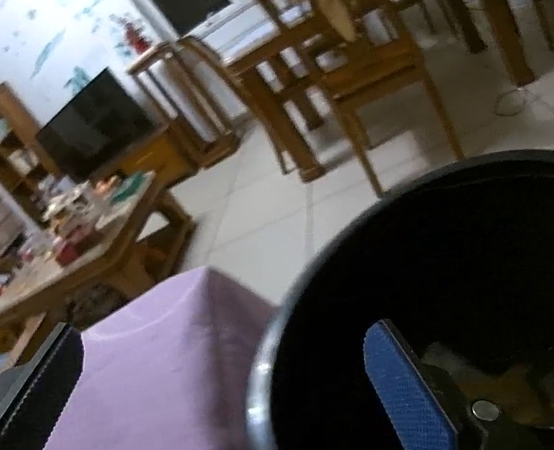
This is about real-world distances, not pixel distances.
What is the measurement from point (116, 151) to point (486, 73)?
3072mm

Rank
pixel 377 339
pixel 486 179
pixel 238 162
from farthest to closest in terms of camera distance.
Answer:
1. pixel 238 162
2. pixel 486 179
3. pixel 377 339

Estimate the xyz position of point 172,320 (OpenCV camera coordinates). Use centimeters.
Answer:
(-9.4, 8.8, 34.7)

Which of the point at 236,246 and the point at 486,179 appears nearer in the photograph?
the point at 486,179

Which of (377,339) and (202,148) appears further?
(202,148)

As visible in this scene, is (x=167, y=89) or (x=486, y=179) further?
(x=167, y=89)

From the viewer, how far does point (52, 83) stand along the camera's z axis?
3385 mm

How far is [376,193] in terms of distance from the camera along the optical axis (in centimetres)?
160.7

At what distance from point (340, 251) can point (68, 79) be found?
399.8cm

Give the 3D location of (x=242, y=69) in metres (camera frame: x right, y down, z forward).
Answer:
(-0.148, -0.727, 1.758)

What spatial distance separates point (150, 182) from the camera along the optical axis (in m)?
2.169

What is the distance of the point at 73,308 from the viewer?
6.987 ft

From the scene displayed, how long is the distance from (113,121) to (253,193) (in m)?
1.753

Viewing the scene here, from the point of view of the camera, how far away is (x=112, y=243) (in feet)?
5.644

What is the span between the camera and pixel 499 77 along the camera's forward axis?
68.85 inches

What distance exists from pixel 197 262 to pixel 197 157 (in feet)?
4.897

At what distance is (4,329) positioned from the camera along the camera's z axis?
217.8 cm

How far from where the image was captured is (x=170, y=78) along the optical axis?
3.139 m

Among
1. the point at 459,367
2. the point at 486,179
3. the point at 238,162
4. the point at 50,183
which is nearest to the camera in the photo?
the point at 486,179

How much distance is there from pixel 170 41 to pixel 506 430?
343.8 centimetres

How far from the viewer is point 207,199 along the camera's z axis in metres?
2.690

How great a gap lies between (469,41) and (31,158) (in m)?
4.165

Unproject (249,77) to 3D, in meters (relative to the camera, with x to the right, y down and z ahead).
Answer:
(-0.119, -0.702, 1.808)
